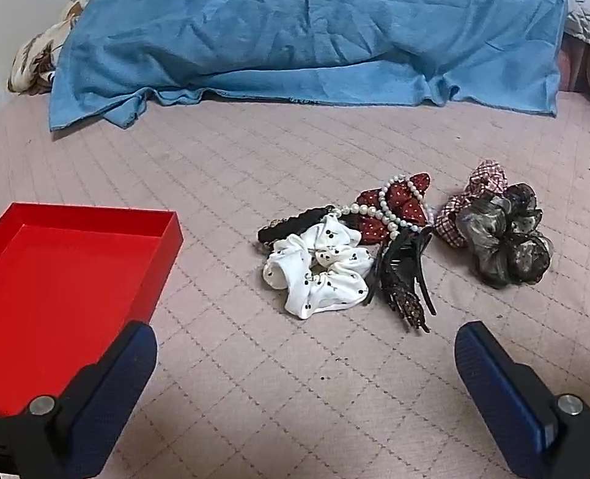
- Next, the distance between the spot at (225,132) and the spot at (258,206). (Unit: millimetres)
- Roughly 176mm.
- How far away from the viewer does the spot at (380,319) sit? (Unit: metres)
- Roughly 0.289m.
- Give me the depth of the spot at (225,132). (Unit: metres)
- Roughly 0.511m.
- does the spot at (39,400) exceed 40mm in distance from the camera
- Yes.
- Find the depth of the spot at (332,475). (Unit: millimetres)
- Roughly 202mm.
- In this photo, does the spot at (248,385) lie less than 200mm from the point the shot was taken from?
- No.
